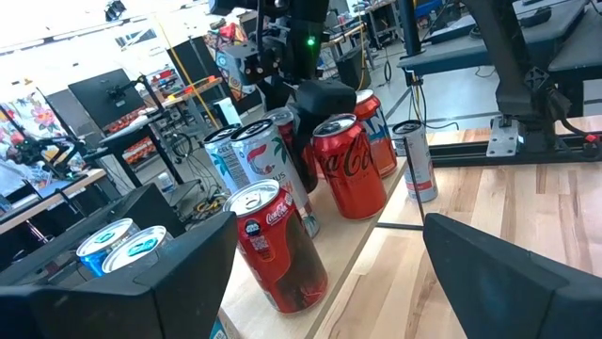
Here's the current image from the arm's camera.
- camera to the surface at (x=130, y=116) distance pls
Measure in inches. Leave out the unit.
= 119.4
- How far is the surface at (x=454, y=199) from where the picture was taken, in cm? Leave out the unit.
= 57.6
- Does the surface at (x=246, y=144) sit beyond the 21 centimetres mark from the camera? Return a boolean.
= true
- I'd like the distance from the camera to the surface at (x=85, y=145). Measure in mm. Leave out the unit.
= 2922
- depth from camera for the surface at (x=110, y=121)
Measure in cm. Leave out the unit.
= 279.0
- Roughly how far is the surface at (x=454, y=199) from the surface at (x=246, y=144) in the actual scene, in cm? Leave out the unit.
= 43.3
